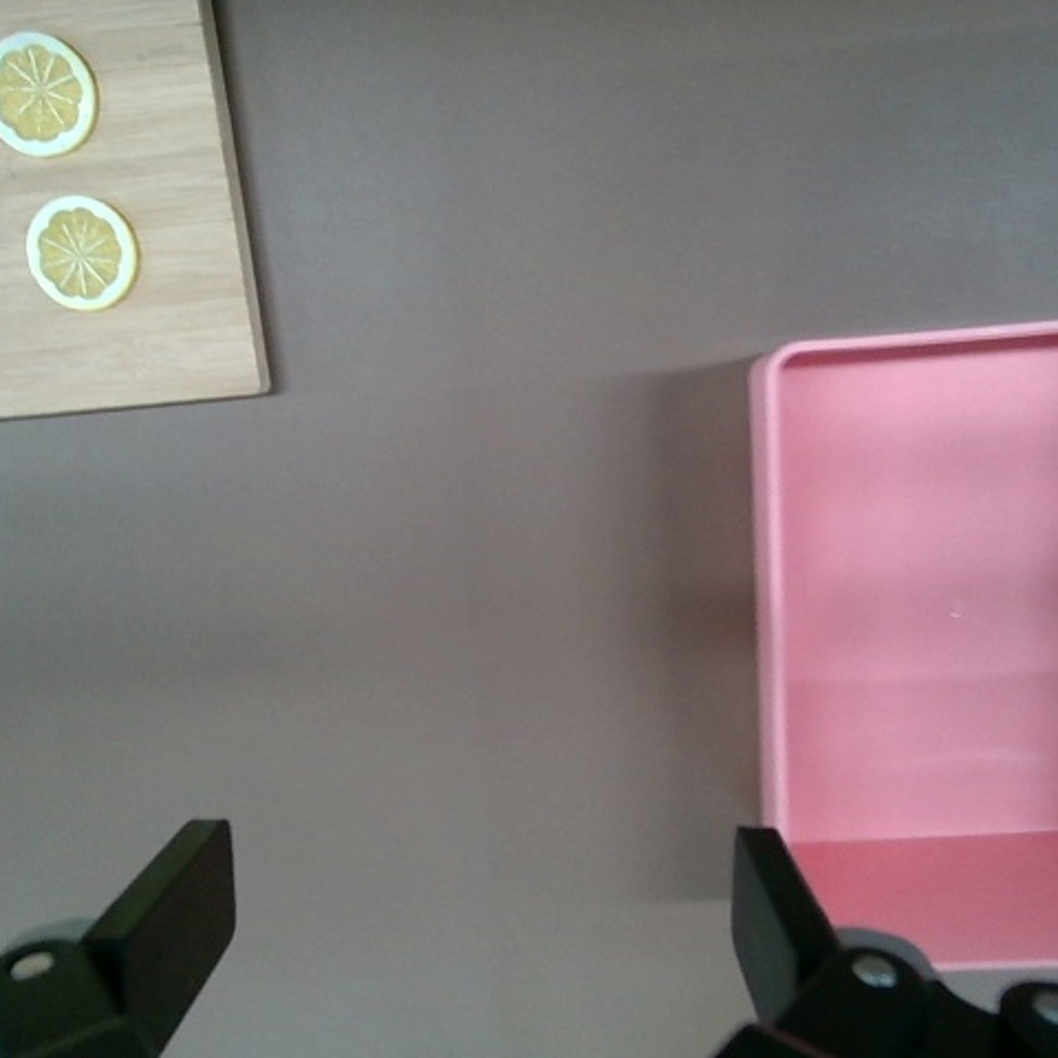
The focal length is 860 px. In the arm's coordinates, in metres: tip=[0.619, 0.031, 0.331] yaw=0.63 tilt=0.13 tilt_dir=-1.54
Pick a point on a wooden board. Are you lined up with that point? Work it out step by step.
Wooden board: at (9, 353)
Spot straight below the gripper: (564, 510)
Offset right in the picture ≈ -0.304 m
Offset up in the picture ≈ 0.093 m
Picture right, in the arm's axes = (cos(yaw), sin(yaw)) = (cos(0.63), sin(0.63)) = (0.808, 0.589)
Picture up, in the arm's axes = (-sin(yaw), cos(yaw)) = (-0.589, 0.808)
Move = offset right × picture right + offset up × picture up = -0.304 × (0.808, 0.589) + 0.093 × (-0.589, 0.808) = (-0.300, -0.104) m
New position = tip + move = (0.619, 0.031) + (-0.300, -0.104) = (0.319, -0.073) m
Distance to move = √((-0.300)² + (-0.104)²) = 0.318 m
Lined up (within 0.02 m)? 0.318 ≥ 0.02, so no
